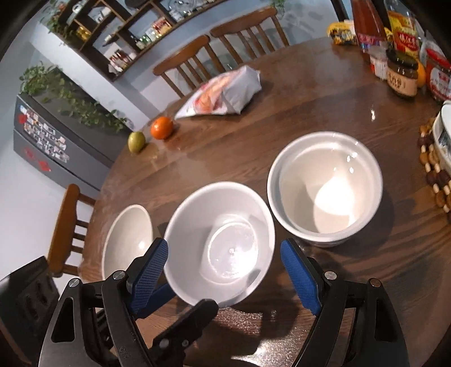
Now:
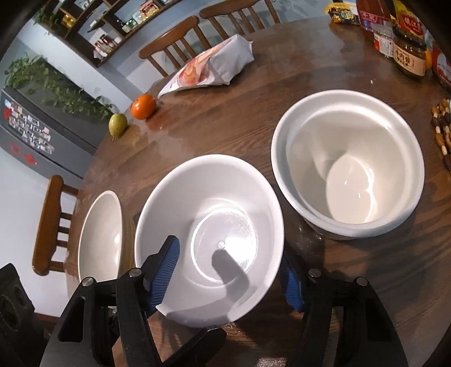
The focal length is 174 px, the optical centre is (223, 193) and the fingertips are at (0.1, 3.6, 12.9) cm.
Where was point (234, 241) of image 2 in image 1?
[242, 248]
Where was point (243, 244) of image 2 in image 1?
[249, 249]
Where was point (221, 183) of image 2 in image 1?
[231, 203]
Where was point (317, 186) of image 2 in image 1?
[306, 206]
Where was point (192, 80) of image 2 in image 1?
[207, 108]
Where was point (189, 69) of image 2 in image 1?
[204, 98]
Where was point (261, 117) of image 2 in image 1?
[266, 146]
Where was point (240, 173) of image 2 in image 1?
[246, 196]
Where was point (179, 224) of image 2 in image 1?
[198, 235]
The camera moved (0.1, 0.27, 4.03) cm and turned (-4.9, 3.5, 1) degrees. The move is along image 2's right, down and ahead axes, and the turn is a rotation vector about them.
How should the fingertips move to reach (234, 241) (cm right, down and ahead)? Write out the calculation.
In image 1: (242, 248)
Lens distortion: small
Without the rotation = (242, 248) rotated by (4.9, -3.5, -1) degrees = (232, 232)
Parallax in y = 232 - 241 = -9 px, too small to triangulate
Depth ≈ 13.2 cm
Right of the camera ≈ 0.8 cm
Down from the camera ≈ 3.8 cm
From the fingertips = (right, down, depth) - fingertips = (0.8, 3.8, 13.2) - (0.1, 3.6, 12.9) = (0.7, 0.2, 0.3) cm
Between the fingers? yes
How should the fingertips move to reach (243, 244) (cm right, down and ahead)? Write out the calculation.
In image 1: (249, 249)
Lens distortion: too large to triangulate
Depth ≈ 12.8 cm
Right of the camera ≈ 1.5 cm
Down from the camera ≈ 3.9 cm
From the fingertips = (right, down, depth) - fingertips = (1.5, 3.9, 12.8) - (0.1, 3.6, 12.9) = (1.4, 0.3, -0.1) cm
Between the fingers? yes
